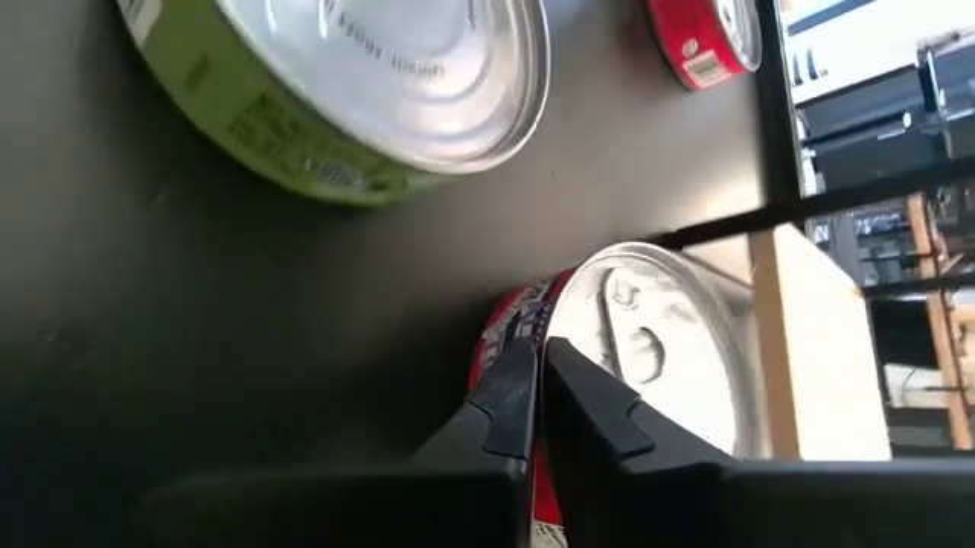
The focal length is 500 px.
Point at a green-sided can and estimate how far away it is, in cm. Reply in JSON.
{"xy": [383, 76], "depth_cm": 8.8}
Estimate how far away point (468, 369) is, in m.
0.131
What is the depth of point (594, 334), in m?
0.135
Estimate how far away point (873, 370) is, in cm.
32.5
